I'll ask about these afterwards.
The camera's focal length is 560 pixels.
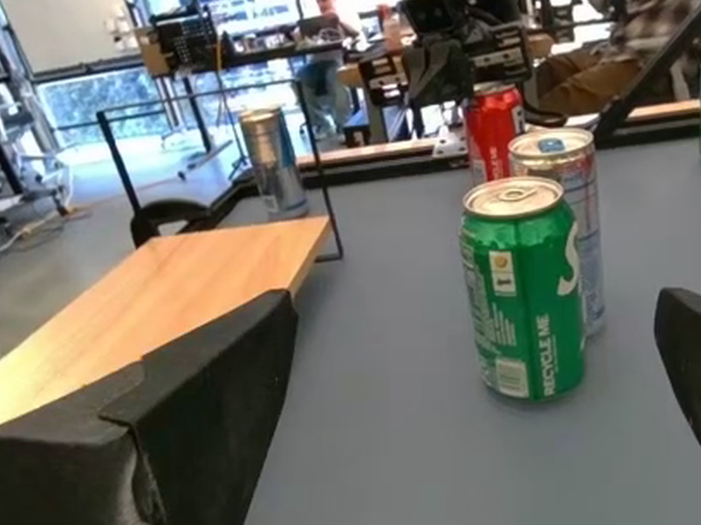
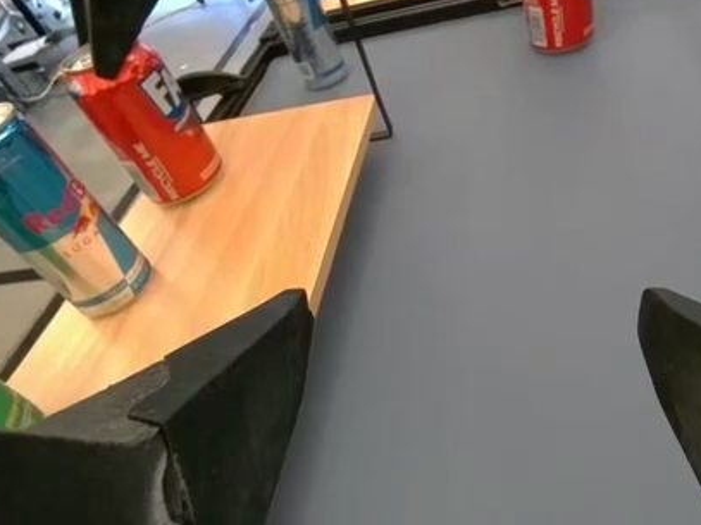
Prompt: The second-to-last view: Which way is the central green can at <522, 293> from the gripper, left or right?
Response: right

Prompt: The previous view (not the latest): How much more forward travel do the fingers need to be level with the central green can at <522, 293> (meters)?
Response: 0.169 meters

